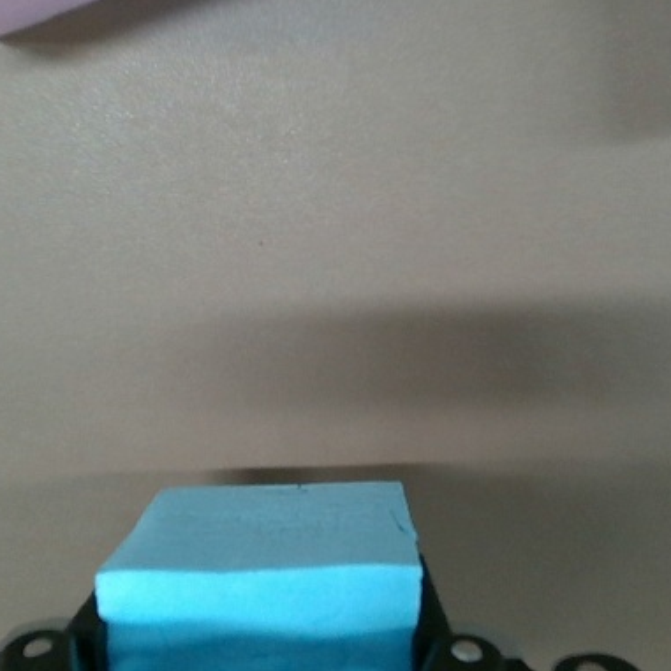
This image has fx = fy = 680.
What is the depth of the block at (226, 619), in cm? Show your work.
Real size ~ 5.8 cm
Edge pixels: (106, 619), (416, 619)
Apparent size = 416 - 106 = 310 px
Depth = focal length * real size / apparent size = 680 * 5.8 / 310 = 12.7 cm
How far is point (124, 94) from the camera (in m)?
0.208
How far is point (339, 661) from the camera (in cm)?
12.7
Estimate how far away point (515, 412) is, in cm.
21.6
